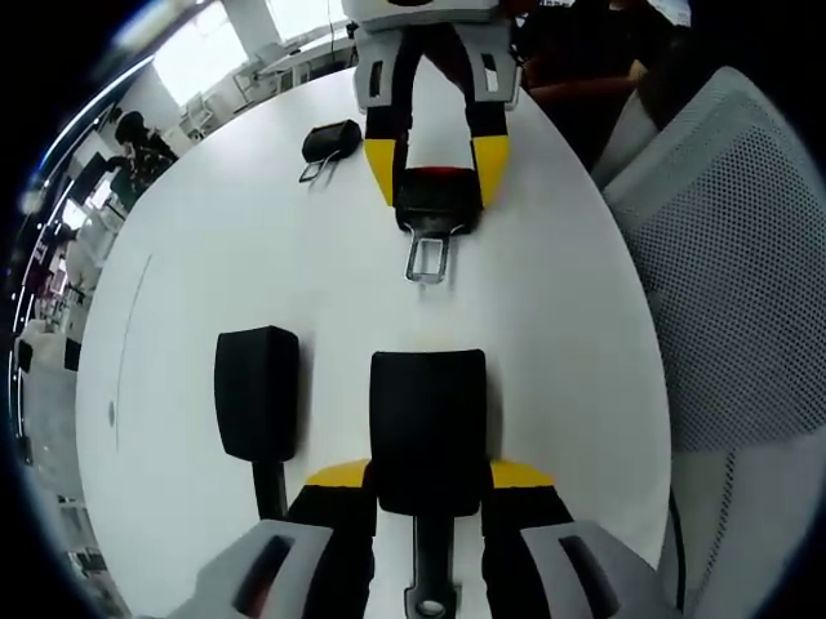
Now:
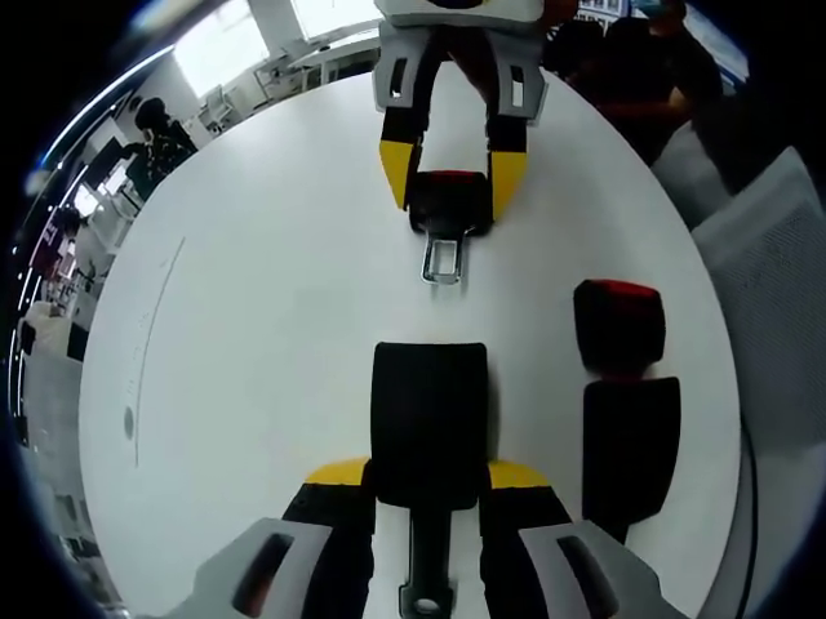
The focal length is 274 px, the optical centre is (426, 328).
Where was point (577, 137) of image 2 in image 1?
hidden
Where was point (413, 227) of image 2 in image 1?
moved
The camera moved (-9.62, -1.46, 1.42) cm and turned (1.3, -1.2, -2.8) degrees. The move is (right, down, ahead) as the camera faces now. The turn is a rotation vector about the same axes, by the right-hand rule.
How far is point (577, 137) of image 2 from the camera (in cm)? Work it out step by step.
Same point in image 1: hidden, so can't triangulate
Depth by eye ~ 20.5 cm
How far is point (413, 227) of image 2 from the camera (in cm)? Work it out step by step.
Same point in image 1: it moved, so can't triangulate
Depth by eye ~ 16.9 cm
